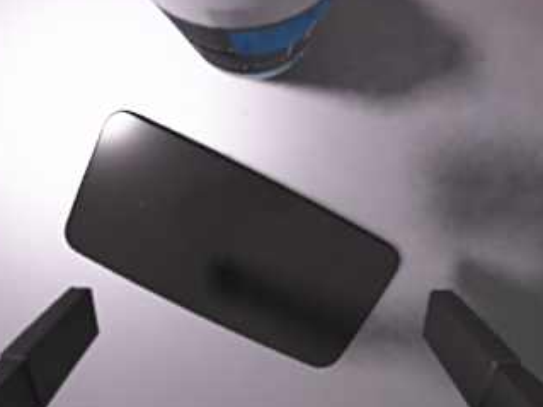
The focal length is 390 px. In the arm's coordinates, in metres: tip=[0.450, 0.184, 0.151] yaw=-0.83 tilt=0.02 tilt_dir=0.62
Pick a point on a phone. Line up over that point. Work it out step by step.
Phone: pixel (225, 240)
Where the gripper would land: (261, 248)
Error right in the picture ~ -0.016 m
Error up in the picture ~ 0.004 m
Picture right, in the arm's axes = (cos(yaw), sin(yaw)) = (cos(-0.83), sin(-0.83)) = (0.675, -0.738)
Picture up, in the arm's axes = (-sin(yaw), cos(yaw)) = (0.738, 0.675)
Move = error right * picture right + error up * picture up = -0.016 * (0.675, -0.738) + 0.004 * (0.738, 0.675) = (-0.008, 0.015) m
Goal = tip + move = (0.450, 0.184) + (-0.008, 0.015) = (0.442, 0.199) m
Length of the move = sqrt((-0.008)**2 + 0.015**2) = 0.017 m
Lined up to begin with (within 0.02 m)? 0.017 < 0.02, so yes
